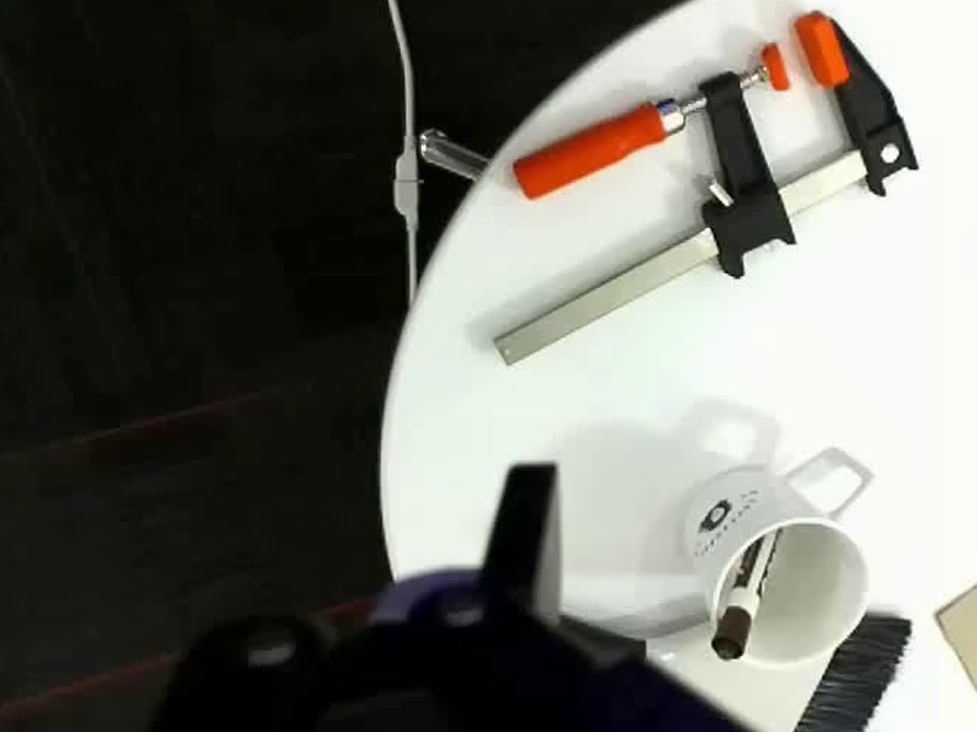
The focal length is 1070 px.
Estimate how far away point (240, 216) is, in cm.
123.6
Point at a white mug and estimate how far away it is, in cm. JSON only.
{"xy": [748, 503], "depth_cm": 61.7}
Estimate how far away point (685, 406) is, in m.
0.634
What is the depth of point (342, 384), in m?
1.340
